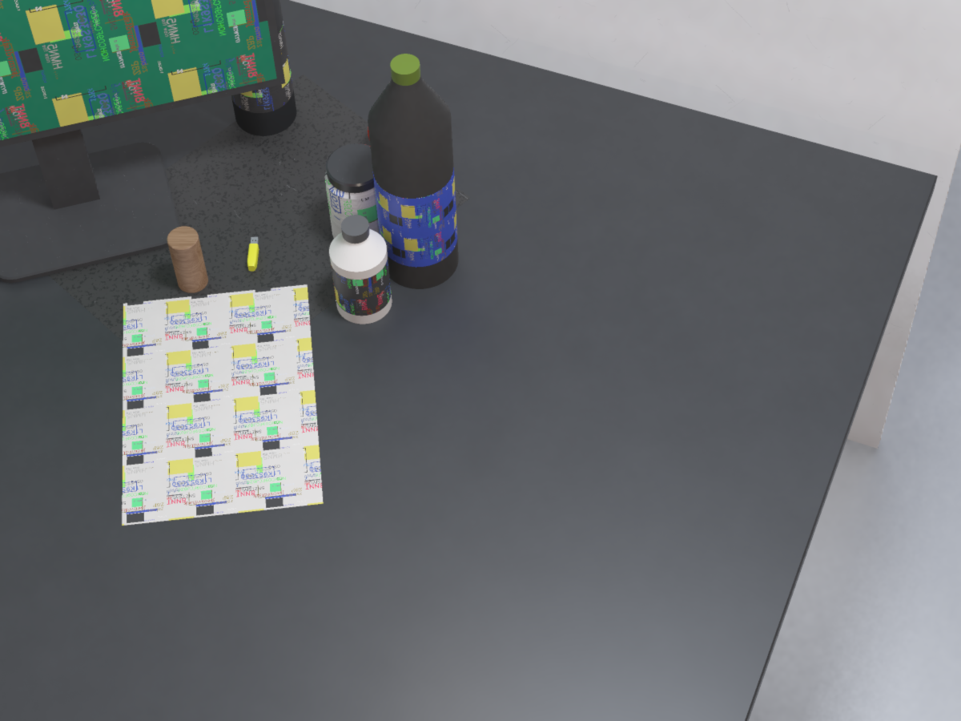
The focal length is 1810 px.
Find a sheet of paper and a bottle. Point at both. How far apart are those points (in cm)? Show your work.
Sheet of paper: at (219, 405), depth ≈ 197.9 cm
Bottle: at (360, 271), depth ≈ 196.8 cm
Difference across the image ≈ 21.3 cm
Depth difference = 197.9 - 196.8 = 1.1 cm
Straight-line distance = √(difference across the image² + depth difference²) = √(21.3² + 1.1²) = 21.3 cm
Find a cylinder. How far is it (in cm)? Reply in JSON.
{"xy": [187, 259], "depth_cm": 202.6}
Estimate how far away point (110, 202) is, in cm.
214.7
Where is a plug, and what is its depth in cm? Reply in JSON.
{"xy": [253, 254], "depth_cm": 209.0}
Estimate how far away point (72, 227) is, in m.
2.125
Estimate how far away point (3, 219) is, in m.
2.135
